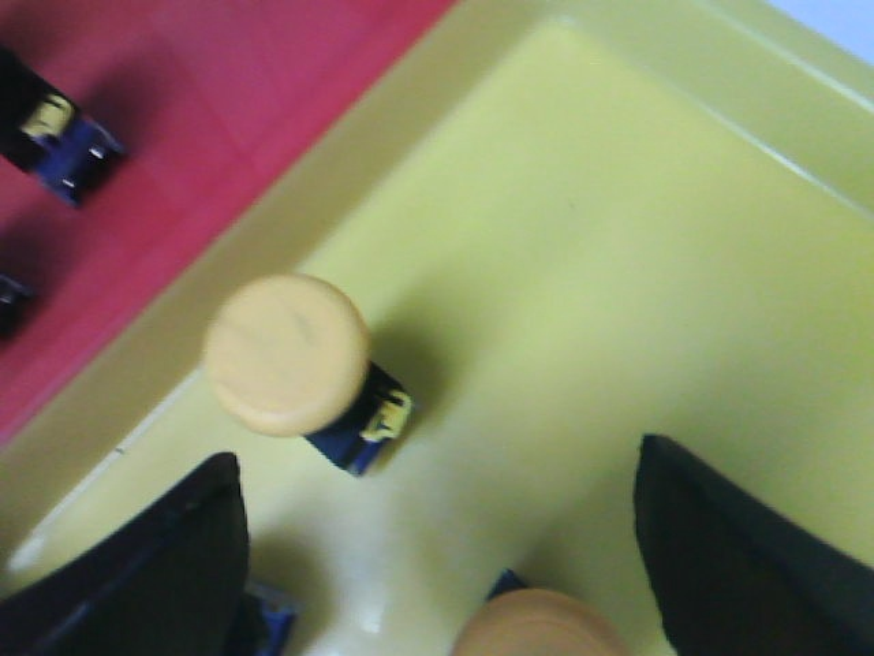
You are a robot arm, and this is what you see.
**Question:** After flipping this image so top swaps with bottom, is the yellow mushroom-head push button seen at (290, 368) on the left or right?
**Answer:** left

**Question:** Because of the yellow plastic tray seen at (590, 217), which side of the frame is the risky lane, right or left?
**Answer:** right

